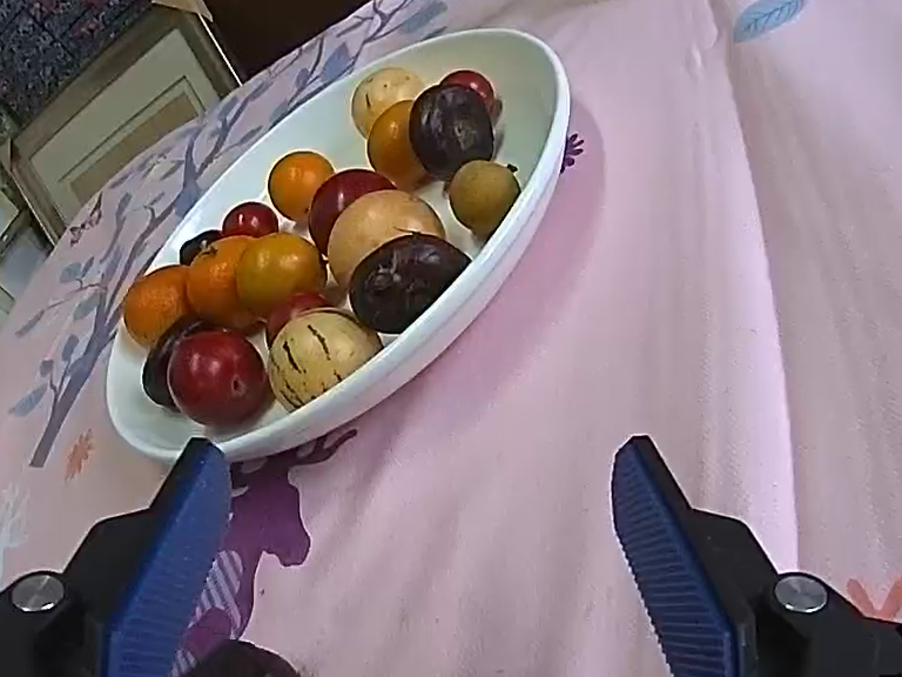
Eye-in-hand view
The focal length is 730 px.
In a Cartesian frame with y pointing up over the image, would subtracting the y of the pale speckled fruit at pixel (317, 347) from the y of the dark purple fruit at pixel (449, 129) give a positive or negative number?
positive
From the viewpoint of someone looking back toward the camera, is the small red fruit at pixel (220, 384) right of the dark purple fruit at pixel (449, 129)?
yes
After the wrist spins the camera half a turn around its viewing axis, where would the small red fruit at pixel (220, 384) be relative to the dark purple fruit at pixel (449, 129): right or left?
right
